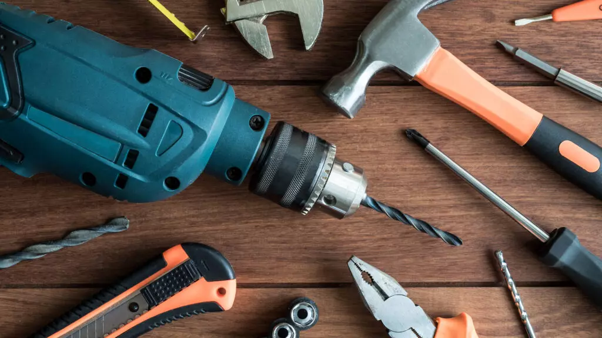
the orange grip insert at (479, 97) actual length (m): 0.070
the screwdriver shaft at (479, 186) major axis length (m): 0.104
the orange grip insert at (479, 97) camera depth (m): 0.393
